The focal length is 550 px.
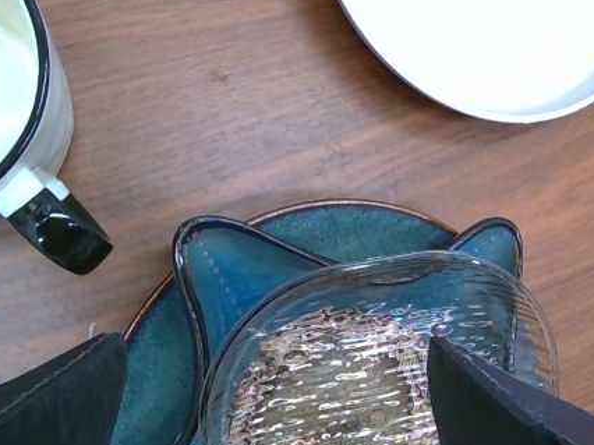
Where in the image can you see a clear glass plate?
(374, 408)

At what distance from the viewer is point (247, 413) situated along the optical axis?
215 mm

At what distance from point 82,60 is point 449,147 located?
0.582 ft

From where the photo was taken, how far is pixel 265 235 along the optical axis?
0.199 m

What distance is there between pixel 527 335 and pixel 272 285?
0.364 ft

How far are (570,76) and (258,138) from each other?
17.1 centimetres

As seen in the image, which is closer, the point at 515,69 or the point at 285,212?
the point at 285,212

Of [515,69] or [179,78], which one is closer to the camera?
[179,78]

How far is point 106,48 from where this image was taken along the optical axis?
23.7 cm

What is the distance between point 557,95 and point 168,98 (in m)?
0.196

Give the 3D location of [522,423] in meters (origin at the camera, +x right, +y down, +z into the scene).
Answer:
(0.036, 0.032, 0.085)

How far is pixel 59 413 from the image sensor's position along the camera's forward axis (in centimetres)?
10.5

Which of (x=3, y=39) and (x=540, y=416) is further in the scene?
(x=3, y=39)

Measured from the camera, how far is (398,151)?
0.272m

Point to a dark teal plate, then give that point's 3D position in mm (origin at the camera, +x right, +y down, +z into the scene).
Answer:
(155,387), at (-57, 67, 216)

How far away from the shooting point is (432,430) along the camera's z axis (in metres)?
0.239

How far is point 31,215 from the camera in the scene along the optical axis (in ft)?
0.523

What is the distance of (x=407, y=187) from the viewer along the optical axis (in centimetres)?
27.4

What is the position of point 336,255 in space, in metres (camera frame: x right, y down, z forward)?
(0.018, 0.015, 0.241)
